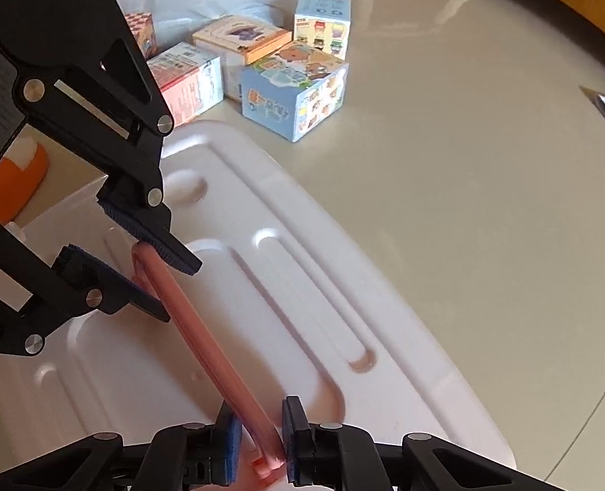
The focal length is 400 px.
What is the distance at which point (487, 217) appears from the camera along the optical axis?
1.468 ft

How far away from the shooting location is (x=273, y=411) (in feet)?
0.53

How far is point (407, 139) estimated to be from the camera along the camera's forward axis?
1.639ft

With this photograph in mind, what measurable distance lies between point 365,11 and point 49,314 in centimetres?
78.2

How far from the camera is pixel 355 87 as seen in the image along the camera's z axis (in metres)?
0.55

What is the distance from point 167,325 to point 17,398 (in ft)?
0.28

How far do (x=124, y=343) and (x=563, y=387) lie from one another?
40.9cm

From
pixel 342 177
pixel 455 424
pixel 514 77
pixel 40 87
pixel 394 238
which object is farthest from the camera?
pixel 514 77

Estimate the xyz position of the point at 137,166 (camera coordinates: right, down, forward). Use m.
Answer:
(-0.056, -0.029, 0.133)

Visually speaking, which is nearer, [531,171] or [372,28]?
[531,171]

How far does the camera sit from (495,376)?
0.35 metres

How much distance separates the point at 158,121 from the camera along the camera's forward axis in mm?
138

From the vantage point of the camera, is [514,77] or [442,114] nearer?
[442,114]

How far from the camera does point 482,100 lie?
1.878 ft

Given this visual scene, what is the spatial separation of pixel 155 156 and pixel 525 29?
3.326ft

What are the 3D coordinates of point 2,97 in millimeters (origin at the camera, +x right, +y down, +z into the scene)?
(-80, -46, 85)

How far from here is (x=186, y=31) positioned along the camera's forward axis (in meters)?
0.50

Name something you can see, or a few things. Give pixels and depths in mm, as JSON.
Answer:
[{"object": "white lid", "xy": [336, 280], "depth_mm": 197}]
